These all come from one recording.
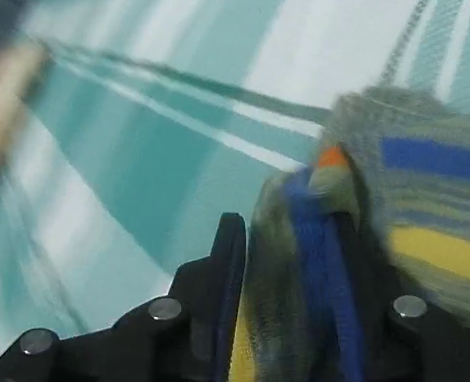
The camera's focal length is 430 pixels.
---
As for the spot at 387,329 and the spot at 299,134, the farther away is the spot at 299,134.
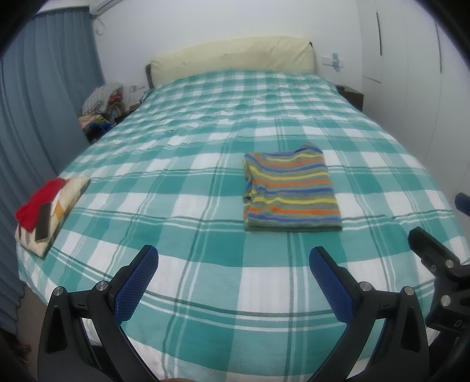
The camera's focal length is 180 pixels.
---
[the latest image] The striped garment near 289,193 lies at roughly 0.354 metres from the camera.
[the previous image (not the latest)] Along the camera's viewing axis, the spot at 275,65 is 0.189 metres out.
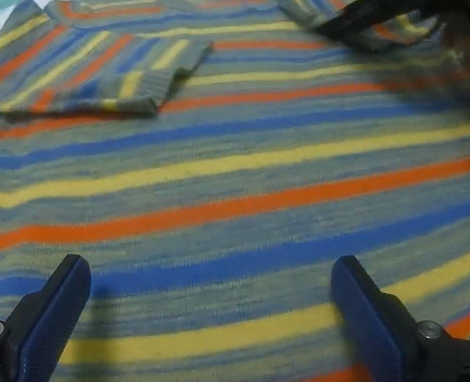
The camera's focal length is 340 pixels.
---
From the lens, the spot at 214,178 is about 0.161 metres away.
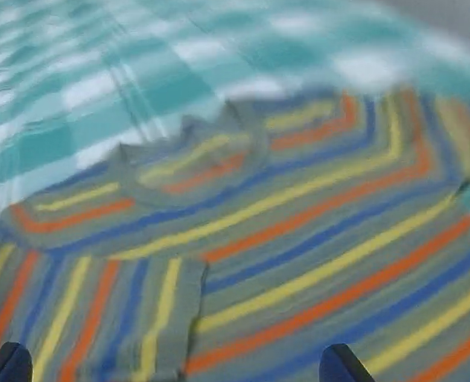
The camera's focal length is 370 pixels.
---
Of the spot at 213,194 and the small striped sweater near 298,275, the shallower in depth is the small striped sweater near 298,275.
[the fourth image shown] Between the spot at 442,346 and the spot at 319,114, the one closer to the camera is the spot at 442,346.
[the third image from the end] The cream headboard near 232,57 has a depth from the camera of 1.285 metres.
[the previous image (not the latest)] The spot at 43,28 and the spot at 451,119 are 0.349 metres apart.
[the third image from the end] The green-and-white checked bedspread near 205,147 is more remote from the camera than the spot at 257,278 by 0.329 metres.
